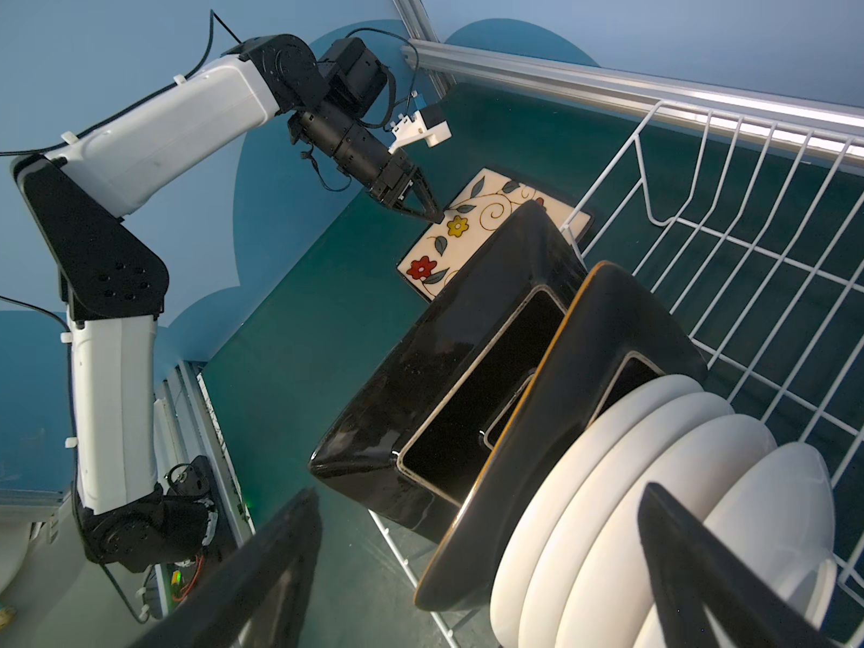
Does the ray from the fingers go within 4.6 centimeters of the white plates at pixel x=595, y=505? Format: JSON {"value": false}
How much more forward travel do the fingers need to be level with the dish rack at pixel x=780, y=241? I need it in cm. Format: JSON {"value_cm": 28.4}
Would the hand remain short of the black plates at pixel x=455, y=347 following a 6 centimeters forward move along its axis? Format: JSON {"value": true}
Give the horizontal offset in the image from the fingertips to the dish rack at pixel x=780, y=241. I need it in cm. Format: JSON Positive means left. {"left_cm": -30.4}
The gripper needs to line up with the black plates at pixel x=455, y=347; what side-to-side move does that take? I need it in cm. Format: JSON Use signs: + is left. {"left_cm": 1.0}
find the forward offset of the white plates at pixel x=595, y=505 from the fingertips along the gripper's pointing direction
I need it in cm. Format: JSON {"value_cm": 5.3}
